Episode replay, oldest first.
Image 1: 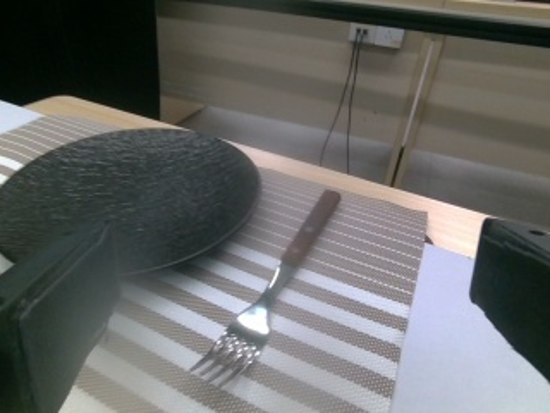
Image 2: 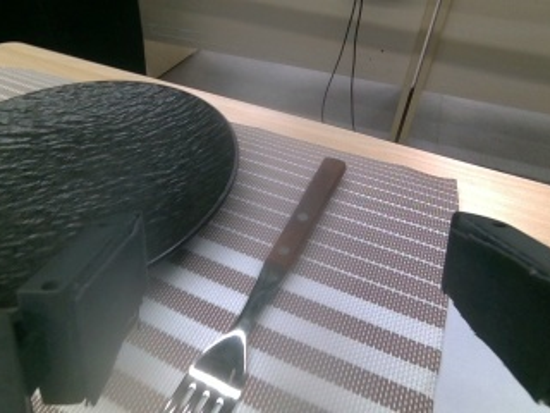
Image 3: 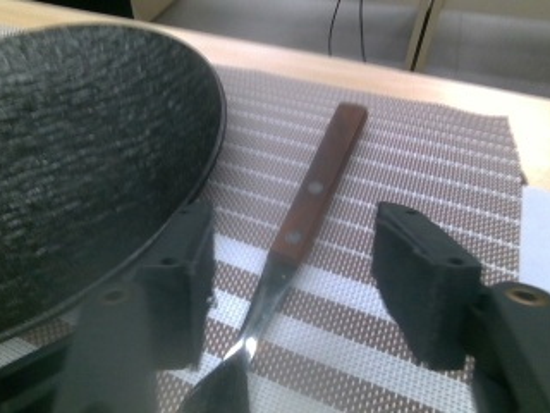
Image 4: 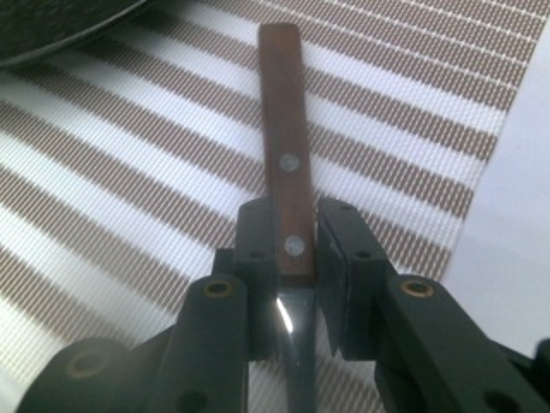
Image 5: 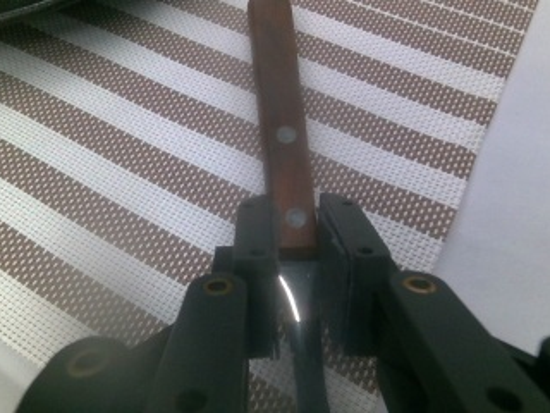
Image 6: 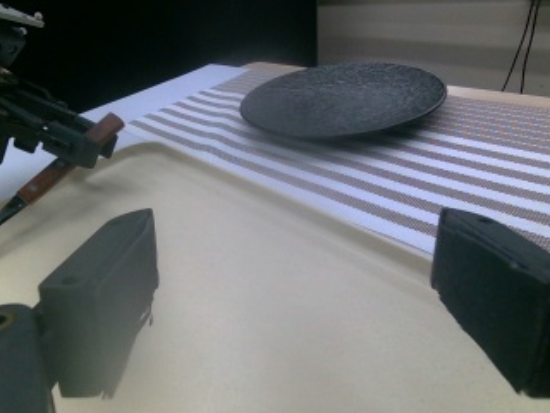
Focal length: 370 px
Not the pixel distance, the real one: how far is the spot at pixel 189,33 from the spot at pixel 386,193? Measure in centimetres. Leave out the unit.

82.6

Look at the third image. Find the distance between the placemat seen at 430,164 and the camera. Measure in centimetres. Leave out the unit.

18.1

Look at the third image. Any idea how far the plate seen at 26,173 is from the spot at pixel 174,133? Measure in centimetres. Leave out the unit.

7.4

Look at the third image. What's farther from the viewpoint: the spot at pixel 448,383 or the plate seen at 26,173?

plate seen at 26,173

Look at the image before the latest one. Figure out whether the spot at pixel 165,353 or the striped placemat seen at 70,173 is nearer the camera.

spot at pixel 165,353

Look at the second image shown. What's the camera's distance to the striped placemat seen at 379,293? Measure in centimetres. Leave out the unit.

18.9

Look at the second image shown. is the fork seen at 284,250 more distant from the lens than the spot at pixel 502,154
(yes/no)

no

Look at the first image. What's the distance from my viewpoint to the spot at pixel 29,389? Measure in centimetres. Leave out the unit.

5.4

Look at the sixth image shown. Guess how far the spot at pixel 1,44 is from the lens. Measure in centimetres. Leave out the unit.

28.1

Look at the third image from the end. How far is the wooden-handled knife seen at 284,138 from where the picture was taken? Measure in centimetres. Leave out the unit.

10.4

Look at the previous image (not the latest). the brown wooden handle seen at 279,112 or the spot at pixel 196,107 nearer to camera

brown wooden handle seen at 279,112

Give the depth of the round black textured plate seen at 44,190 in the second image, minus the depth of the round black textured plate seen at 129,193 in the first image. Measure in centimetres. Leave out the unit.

-9.0

